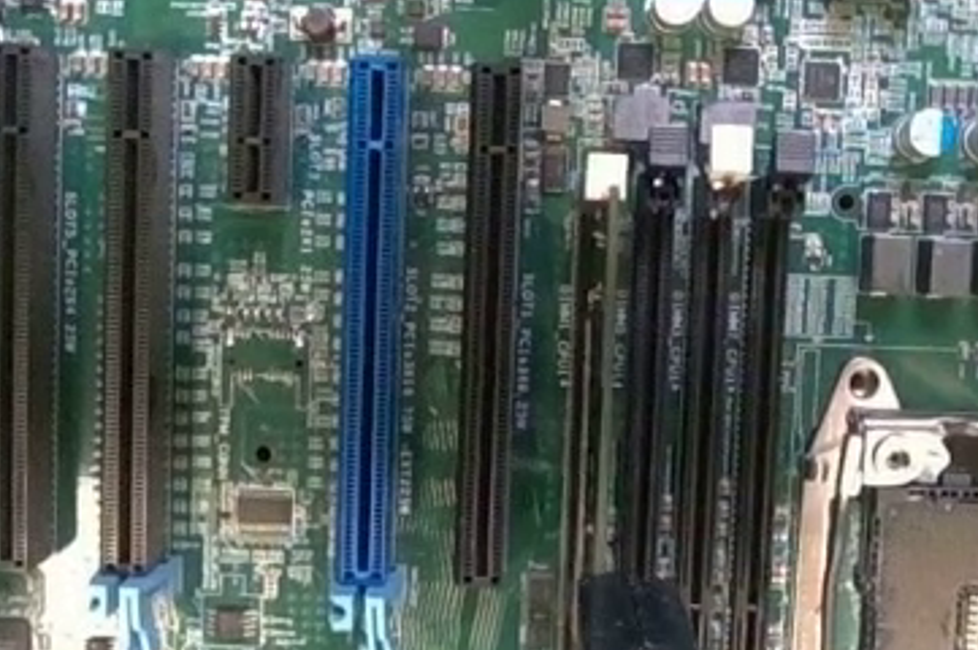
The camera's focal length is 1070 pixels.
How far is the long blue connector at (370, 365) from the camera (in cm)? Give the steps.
Real span ~ 9.0 cm
Edges: (364, 589), (379, 56)
Span in the image = sqrt((379 - 364)**2 + (589 - 56)**2) = 533 px
Depth = focal length * real span / span in the image = 1070 * 9.0 / 533 = 18.1 cm
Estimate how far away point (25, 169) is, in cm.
17.7
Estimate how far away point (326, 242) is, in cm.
18.8
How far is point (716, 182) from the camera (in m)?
0.18
